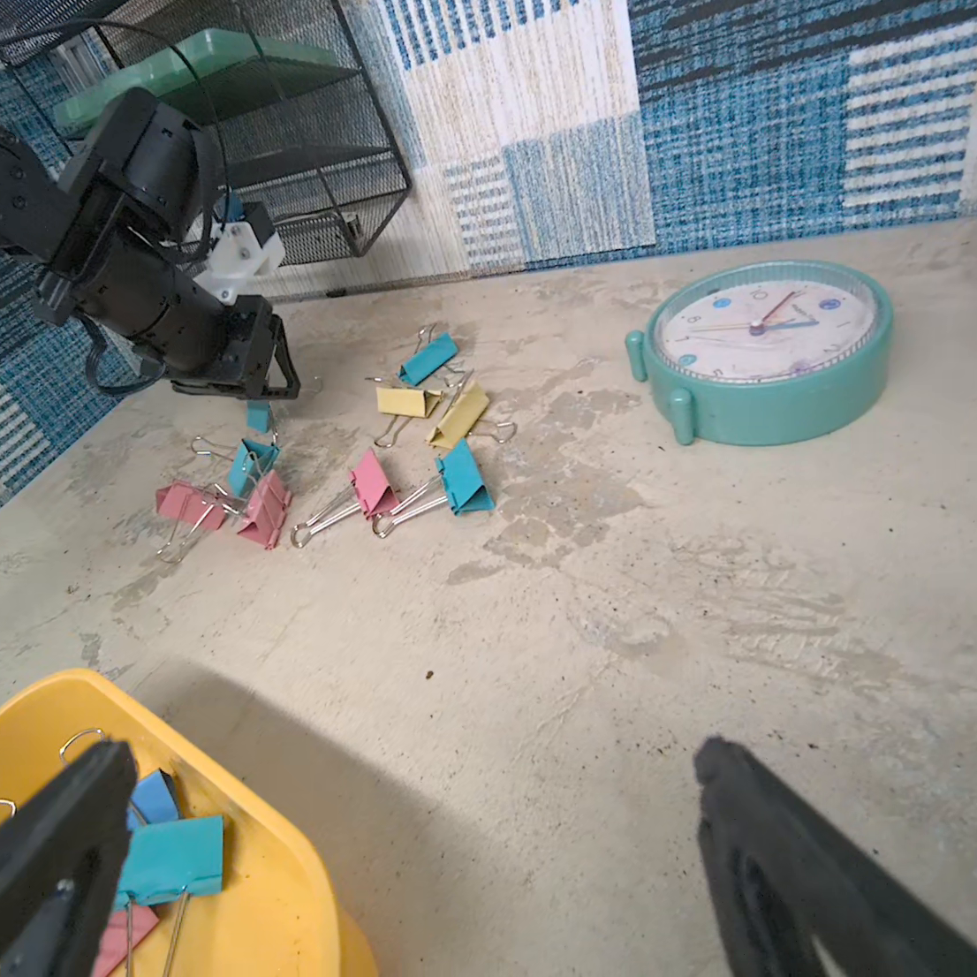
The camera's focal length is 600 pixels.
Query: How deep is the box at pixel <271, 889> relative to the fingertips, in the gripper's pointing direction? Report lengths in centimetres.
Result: 8.4 centimetres forward.
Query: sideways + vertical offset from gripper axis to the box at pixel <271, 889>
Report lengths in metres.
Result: Move the gripper 0.062 metres left and 0.184 metres down.
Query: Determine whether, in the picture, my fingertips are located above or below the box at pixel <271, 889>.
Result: In the picture, the fingertips are above the box at pixel <271, 889>.
